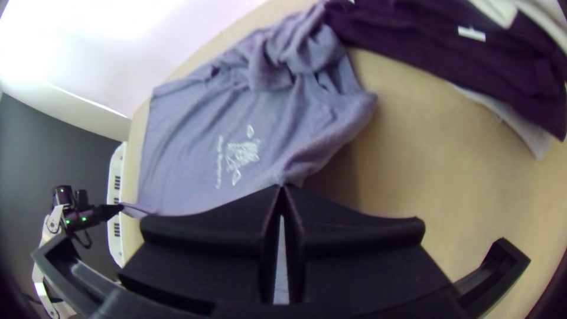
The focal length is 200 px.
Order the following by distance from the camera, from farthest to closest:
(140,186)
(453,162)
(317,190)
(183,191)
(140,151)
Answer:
1. (140,151)
2. (140,186)
3. (183,191)
4. (317,190)
5. (453,162)

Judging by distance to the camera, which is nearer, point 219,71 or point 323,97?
point 323,97

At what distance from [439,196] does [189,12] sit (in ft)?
2.241

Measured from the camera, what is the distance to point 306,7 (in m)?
0.302

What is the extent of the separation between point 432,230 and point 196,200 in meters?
0.330

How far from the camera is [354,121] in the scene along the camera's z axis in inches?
6.97

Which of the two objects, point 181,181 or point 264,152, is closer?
point 264,152

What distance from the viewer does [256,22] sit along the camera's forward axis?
0.368m

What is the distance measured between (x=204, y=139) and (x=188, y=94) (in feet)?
0.519

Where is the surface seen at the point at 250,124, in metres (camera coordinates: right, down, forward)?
(-0.048, -0.016, 0.284)

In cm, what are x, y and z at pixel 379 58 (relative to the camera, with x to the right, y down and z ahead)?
(11.2, -9.1, 20.7)

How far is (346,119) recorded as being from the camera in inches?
7.27

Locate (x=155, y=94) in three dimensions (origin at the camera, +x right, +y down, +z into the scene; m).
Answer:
(-0.417, -0.134, 0.555)

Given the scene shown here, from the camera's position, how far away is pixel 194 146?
0.347 m

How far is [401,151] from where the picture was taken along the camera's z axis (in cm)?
17.0

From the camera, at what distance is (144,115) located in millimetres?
603

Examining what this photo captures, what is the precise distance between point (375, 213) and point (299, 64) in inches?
7.11

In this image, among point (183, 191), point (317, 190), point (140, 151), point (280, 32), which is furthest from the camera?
point (140, 151)

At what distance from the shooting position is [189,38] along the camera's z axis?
1.865 ft

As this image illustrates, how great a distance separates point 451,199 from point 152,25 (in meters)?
0.783

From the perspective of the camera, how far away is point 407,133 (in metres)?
0.170

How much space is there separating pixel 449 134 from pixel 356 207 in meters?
0.116
